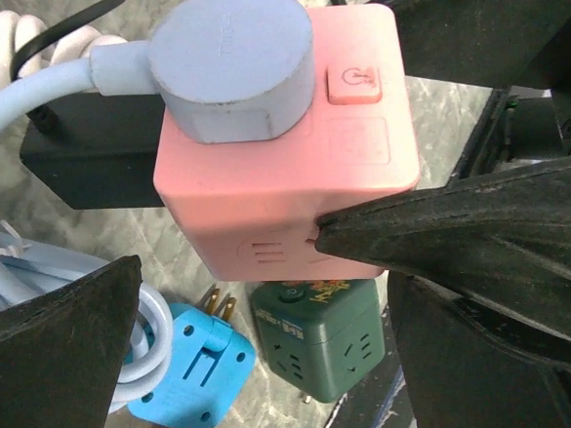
Check the distance from my fingertips to the pink cube socket near column 248, row 192.
Answer: roughly 6.5cm
Looking at this frame, how far are the fingertips from the blue plug near column 187, row 404?
Answer: roughly 11.0cm
